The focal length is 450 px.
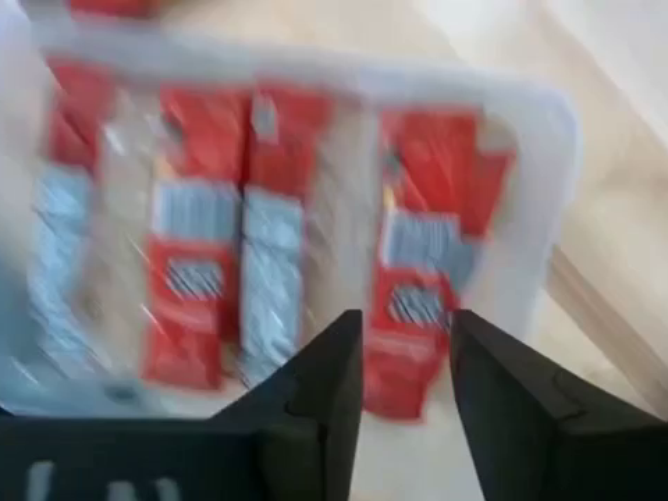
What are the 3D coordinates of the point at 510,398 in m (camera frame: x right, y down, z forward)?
(0.027, 0.023, 0.068)

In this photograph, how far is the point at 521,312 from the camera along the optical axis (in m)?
0.241

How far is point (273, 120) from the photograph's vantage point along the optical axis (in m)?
0.212

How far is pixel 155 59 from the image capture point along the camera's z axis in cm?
25.2

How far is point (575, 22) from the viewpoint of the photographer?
0.207 metres

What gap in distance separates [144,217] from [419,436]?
0.206 m

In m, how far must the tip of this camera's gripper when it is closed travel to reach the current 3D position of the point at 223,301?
0.142

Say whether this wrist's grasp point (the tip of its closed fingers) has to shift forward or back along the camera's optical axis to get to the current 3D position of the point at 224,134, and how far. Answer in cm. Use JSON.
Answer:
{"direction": "forward", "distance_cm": 10.7}

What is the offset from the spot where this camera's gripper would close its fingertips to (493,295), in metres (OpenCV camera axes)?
(0.070, 0.006, 0.135)

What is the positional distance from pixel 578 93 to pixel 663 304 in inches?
4.64

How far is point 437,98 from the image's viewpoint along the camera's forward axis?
227mm

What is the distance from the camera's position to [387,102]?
0.232m

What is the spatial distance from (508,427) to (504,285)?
184 mm

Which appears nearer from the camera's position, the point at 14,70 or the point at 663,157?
the point at 663,157

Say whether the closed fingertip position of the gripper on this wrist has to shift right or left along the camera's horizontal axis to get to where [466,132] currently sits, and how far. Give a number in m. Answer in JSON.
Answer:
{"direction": "right", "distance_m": 0.042}

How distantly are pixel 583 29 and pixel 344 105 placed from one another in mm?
121

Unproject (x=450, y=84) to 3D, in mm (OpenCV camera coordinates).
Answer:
(59, -84, 224)

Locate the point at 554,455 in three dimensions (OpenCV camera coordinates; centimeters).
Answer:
(2.8, 2.6, 5.5)

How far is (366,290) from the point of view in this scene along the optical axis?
0.835 feet

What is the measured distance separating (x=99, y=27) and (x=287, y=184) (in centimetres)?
14.7

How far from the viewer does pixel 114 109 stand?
256mm

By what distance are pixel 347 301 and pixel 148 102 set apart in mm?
155

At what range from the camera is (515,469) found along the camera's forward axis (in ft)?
0.220
